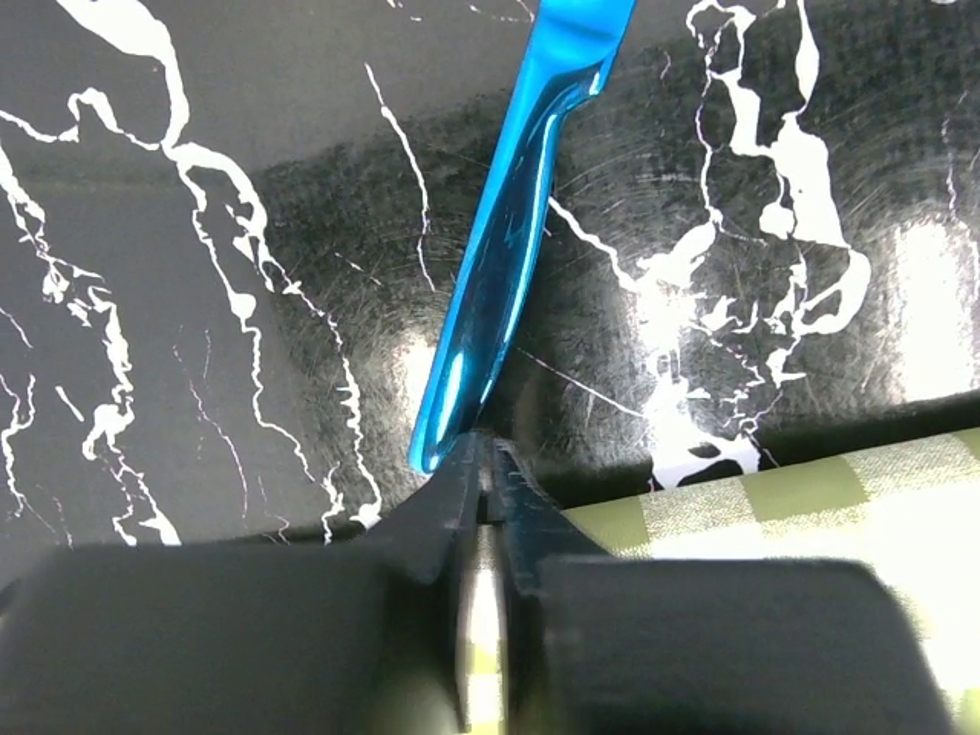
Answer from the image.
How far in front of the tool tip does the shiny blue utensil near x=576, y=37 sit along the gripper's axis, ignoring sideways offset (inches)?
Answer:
Roughly 2.3 inches.
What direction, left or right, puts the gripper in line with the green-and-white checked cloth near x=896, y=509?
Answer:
Confirmed: right.
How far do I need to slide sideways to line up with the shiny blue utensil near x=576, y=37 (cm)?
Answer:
Roughly 2.0 centimeters to the right for the shiny blue utensil near x=576, y=37.
